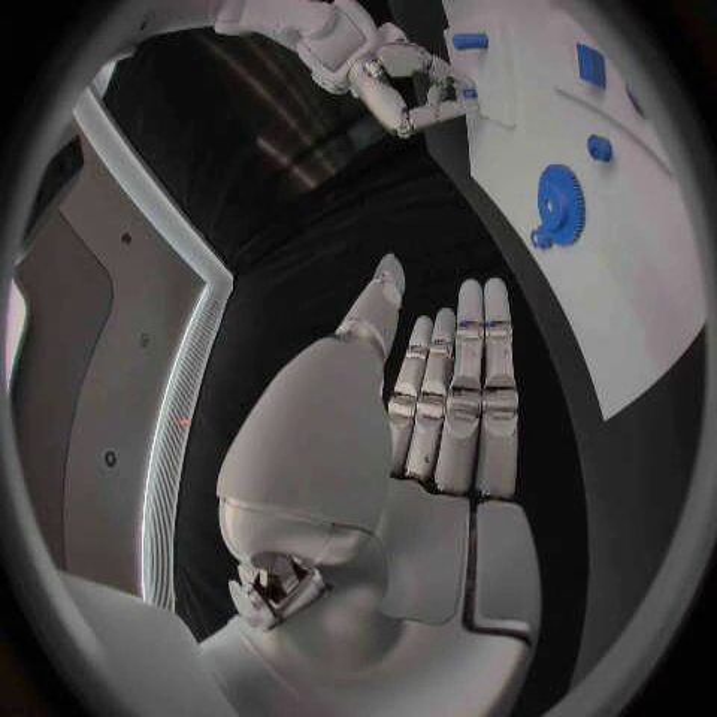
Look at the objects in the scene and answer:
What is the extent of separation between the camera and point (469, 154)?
0.243 meters

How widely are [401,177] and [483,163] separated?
33.87 inches

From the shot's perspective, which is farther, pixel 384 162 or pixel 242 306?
pixel 242 306

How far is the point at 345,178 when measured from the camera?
96.0cm

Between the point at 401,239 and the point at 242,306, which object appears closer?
the point at 401,239

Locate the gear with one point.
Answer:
(560,202)

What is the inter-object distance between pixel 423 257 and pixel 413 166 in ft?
1.581

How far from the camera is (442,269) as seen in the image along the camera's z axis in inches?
27.51

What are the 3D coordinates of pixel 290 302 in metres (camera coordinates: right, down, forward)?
(-0.400, -0.270, 1.108)

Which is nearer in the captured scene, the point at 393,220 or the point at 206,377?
the point at 393,220

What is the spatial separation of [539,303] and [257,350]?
1324 mm

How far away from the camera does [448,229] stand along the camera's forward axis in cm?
72.5

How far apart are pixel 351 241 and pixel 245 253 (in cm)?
113.4

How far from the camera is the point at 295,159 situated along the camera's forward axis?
0.874 metres

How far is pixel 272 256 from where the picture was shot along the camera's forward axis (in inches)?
56.06

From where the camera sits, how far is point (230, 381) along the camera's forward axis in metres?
1.307

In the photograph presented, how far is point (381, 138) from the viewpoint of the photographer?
2.482 ft

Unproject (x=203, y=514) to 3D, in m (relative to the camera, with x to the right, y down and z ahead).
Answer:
(-1.169, 0.916, 1.094)
